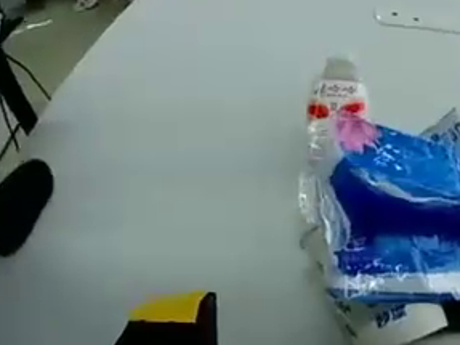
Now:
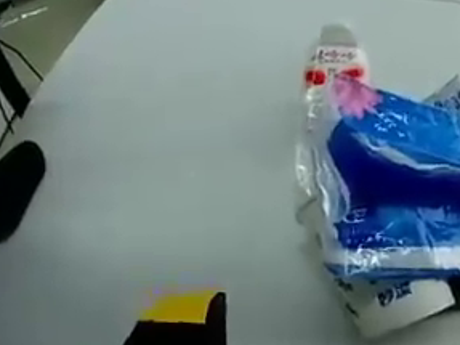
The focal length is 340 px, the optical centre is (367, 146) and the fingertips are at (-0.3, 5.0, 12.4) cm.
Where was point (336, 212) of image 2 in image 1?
[337, 241]
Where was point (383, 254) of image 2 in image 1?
[381, 279]
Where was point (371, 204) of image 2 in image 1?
[369, 234]
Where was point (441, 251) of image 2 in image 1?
[435, 276]
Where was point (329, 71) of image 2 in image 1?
[331, 105]
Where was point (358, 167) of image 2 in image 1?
[358, 200]
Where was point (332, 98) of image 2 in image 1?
[334, 134]
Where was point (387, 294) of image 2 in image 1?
[383, 316]
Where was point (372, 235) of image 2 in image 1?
[370, 262]
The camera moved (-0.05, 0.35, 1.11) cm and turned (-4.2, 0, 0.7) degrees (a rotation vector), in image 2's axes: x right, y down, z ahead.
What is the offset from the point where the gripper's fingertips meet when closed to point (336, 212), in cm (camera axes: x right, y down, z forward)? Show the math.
Match in image 1: (337, 241)
Lens distortion: small
Corrected for the turn = (337, 241) rotated by (4.2, 0, -0.7) degrees = (339, 215)
Disparity in x = 339 - 336 = 3 px, too small to triangulate
Estimated depth ≈ 15.3 cm
Right of the camera = (x - centre x) × depth / focal length = (336 - 367) × 15.3 / 340 = -1.4 cm
Down from the camera = (y - centre y) × depth / focal length = (212 - 146) × 15.3 / 340 = 3.0 cm
Offset = (right, down, depth) - fingertips = (-1.4, 3.0, 15.3) - (-0.3, 5.0, 12.4) = (-1.1, -2.0, 2.9) cm
Is that point where the fingertips would close? no
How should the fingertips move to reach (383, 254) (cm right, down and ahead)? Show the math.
Match in image 1: (381, 279)
Lens distortion: small
Corrected for the turn = (381, 279) rotated by (4.2, 0, -0.7) degrees = (382, 251)
Disparity in y = 251 - 254 = -3 px, too small to triangulate
Estimated depth ≈ 14.8 cm
Right of the camera = (x - centre x) × depth / focal length = (383 - 367) × 14.8 / 340 = 0.7 cm
Down from the camera = (y - centre y) × depth / focal length = (254 - 146) × 14.8 / 340 = 4.7 cm
Offset = (right, down, depth) - fingertips = (0.7, 4.7, 14.8) - (-0.3, 5.0, 12.4) = (1.0, -0.3, 2.4) cm
Is that point where the fingertips would close? no
